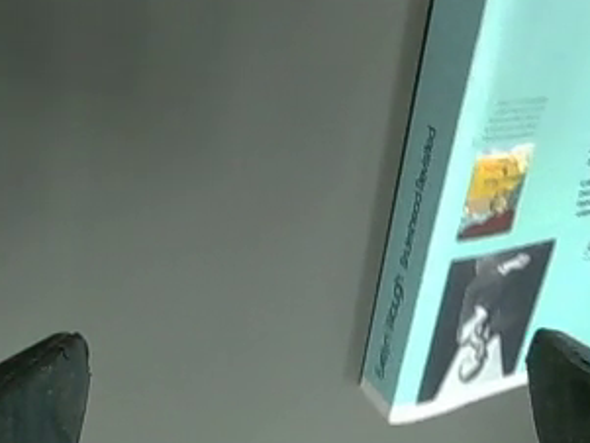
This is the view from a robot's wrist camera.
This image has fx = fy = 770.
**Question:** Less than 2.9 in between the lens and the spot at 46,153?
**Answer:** No

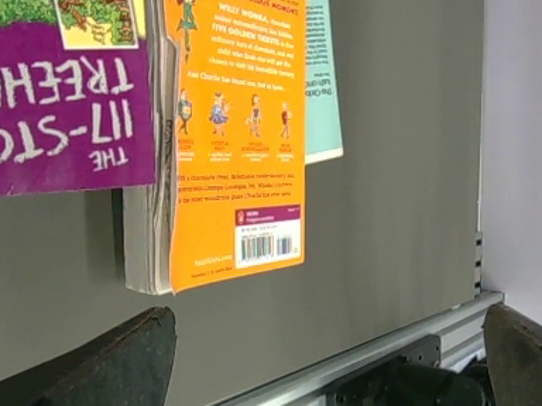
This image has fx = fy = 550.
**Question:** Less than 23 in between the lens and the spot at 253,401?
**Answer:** Yes

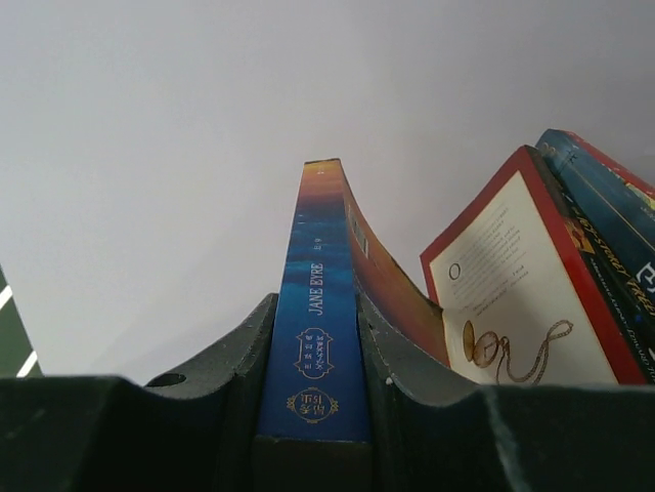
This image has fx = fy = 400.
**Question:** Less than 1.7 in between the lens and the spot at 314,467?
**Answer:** No

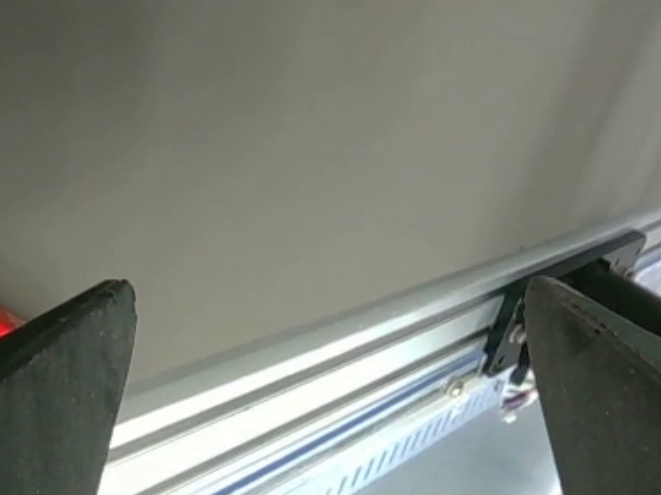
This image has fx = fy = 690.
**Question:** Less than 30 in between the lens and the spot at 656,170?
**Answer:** Yes

